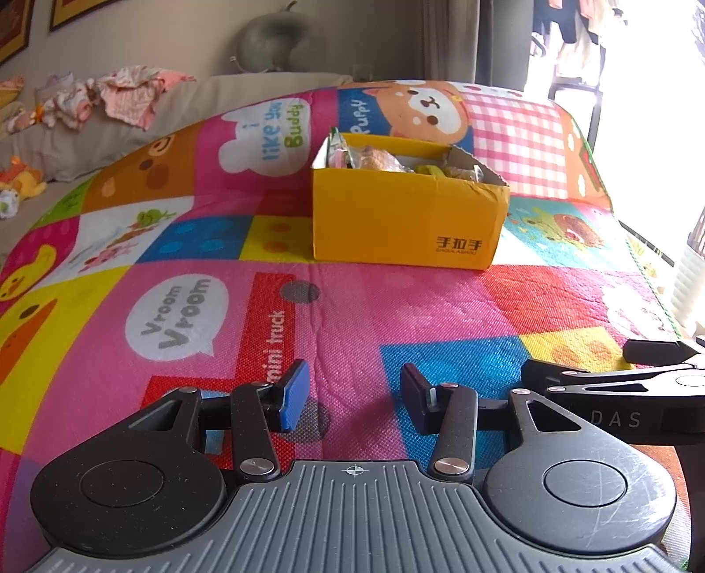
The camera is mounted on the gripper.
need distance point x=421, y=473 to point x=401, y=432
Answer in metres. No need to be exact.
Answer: 0.09m
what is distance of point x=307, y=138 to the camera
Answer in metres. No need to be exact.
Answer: 0.41m
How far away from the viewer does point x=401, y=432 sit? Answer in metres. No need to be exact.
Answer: 0.14m
